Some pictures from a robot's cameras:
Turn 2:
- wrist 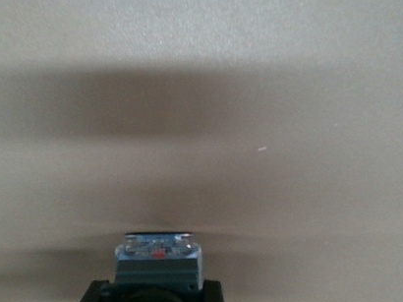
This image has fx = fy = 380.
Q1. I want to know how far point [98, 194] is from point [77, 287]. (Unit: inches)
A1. 2.0

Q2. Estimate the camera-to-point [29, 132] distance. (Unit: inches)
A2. 6.4

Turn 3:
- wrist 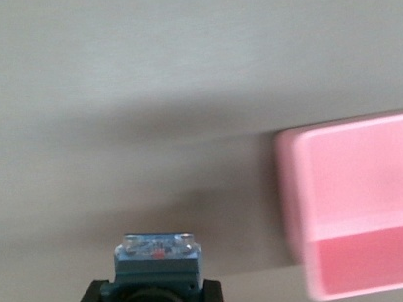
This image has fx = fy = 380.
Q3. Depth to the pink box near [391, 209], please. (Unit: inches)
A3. 12.1

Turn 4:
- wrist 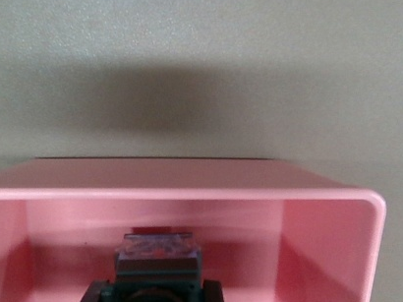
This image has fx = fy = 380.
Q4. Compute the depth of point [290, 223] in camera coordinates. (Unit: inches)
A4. 7.5

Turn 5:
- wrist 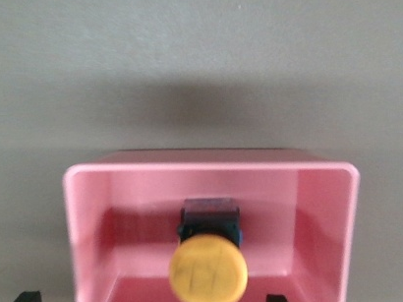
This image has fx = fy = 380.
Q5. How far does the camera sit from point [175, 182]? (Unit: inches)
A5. 10.1

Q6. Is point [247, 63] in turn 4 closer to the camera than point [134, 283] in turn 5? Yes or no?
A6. yes

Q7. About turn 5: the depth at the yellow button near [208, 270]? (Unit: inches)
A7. 7.3

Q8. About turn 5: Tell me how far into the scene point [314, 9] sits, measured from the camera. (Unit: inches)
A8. 9.6

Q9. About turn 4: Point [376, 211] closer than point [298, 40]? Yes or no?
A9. yes

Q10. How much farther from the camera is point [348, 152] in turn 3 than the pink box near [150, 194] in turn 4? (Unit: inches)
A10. 7.1

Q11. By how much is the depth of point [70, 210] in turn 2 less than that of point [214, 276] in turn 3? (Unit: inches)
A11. 5.3

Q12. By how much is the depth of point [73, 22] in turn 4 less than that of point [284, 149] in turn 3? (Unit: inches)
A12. 4.5

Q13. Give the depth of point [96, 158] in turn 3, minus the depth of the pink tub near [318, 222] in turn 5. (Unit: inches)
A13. 2.0

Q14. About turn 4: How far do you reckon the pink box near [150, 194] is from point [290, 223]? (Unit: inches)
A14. 3.8

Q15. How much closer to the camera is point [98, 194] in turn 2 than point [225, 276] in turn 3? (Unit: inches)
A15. 5.4

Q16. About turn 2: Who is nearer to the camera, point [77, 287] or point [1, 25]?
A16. point [1, 25]

